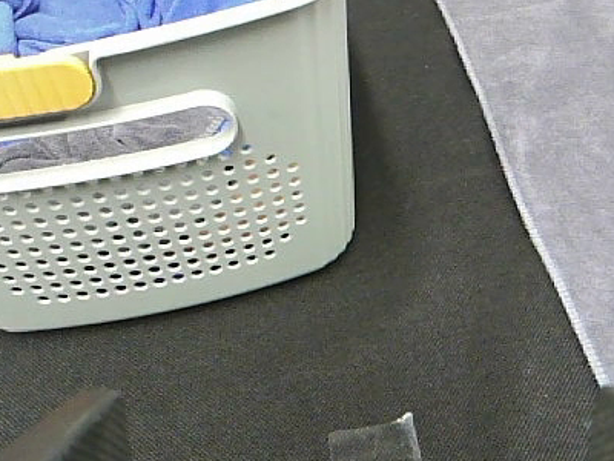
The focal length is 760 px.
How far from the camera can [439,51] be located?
1.894 feet

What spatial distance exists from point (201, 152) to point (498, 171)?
8.78 inches

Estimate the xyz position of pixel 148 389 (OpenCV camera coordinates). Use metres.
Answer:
(-0.085, 0.086, 0.414)

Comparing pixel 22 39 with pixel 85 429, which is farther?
pixel 22 39

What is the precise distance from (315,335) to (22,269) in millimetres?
155

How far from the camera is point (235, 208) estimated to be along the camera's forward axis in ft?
1.26

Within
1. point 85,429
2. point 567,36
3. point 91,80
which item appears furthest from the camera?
point 567,36

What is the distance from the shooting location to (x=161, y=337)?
1.427 ft

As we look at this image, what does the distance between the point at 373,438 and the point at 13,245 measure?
201 mm

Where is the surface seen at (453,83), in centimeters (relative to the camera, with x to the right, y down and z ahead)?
(10.7, -10.7, 55.1)

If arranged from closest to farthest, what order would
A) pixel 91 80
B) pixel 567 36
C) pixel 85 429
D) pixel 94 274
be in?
1. pixel 85 429
2. pixel 91 80
3. pixel 94 274
4. pixel 567 36

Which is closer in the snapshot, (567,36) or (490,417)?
(490,417)

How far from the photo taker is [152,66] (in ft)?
1.02

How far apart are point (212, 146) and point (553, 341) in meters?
0.21

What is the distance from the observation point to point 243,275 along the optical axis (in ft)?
1.40

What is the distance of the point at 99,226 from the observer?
0.38 meters

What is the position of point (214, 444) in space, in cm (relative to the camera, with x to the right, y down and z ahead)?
(-4.7, 10.9, 38.8)

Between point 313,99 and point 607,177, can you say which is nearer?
point 313,99

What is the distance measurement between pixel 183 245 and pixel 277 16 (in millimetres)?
137

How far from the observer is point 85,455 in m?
0.10

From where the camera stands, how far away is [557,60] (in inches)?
21.86

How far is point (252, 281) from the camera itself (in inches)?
17.10

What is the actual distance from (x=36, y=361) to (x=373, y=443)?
195mm
